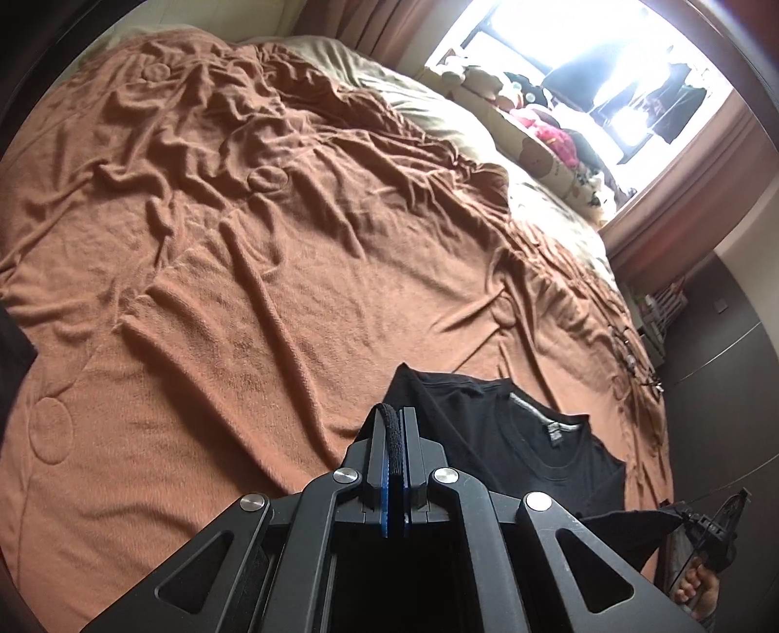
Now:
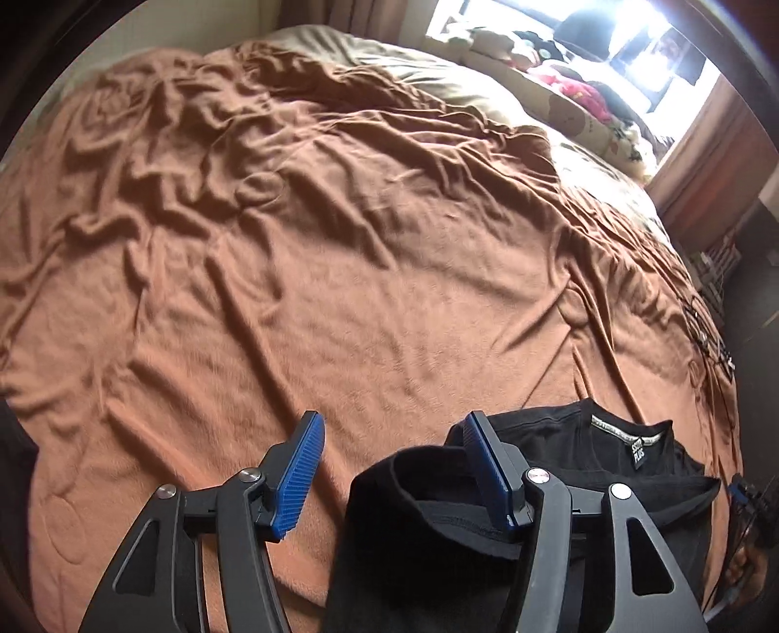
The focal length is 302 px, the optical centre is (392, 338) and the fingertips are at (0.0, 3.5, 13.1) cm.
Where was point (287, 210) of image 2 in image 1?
[288, 200]
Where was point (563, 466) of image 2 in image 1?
[484, 423]
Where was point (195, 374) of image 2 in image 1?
[206, 305]
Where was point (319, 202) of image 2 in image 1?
[314, 199]
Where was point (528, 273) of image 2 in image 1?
[468, 280]
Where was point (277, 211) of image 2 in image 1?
[280, 200]
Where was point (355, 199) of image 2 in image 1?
[341, 202]
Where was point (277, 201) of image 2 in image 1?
[281, 192]
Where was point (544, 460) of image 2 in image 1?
[467, 414]
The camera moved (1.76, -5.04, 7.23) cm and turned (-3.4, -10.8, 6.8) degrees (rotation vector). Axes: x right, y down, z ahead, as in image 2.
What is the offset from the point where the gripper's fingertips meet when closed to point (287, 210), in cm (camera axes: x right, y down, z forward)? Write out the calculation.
Same point in image 1: (288, 200)
Lens distortion: too large to triangulate
Estimated depth ~ 26.7 cm
Right of the camera ~ -10.4 cm
Down from the camera ~ -12.7 cm
Offset = (right, down, depth) - fingertips = (-10.4, -12.7, 26.7) - (0.0, 3.5, 13.1) = (-10.4, -16.2, 13.6) cm
Between the fingers? no
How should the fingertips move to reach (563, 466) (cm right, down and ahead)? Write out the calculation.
Same point in image 1: (484, 423)
Lens distortion: too large to triangulate
Estimated depth ~ 20.8 cm
Right of the camera ~ 14.5 cm
Down from the camera ~ 10.8 cm
Offset = (right, down, depth) - fingertips = (14.5, 10.8, 20.8) - (0.0, 3.5, 13.1) = (14.5, 7.3, 7.7) cm
Between the fingers? no
